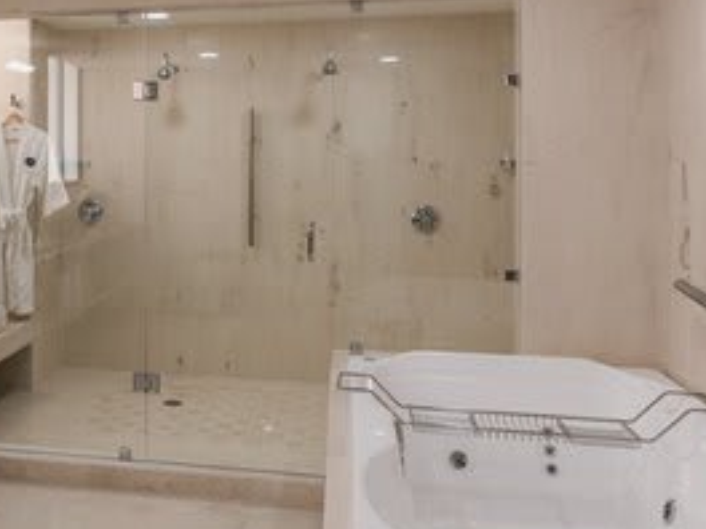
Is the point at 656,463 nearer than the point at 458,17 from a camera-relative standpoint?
Yes

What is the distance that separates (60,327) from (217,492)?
3.67ft

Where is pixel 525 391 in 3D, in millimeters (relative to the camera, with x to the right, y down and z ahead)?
(576, 442, 3357)

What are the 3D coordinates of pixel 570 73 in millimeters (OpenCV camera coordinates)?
(788, -741, 3449)

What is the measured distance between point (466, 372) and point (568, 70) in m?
1.21

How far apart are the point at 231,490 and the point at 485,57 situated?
210 centimetres

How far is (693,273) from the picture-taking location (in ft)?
10.6

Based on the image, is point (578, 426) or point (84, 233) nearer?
point (578, 426)

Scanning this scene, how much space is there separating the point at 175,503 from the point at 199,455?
266mm

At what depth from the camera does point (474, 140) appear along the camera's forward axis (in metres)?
3.74

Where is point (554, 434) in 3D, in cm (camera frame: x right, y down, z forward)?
(63, 55, 314)

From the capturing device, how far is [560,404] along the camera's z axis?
3.36 m

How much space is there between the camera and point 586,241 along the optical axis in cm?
353

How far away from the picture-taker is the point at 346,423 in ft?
9.40

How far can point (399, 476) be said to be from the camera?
2.66 m

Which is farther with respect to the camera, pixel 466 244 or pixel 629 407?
pixel 466 244

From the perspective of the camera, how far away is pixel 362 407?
9.89 ft

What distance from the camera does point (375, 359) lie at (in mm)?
3567

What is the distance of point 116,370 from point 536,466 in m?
1.97

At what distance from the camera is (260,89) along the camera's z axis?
12.9ft

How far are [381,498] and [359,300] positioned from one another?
1.68 m
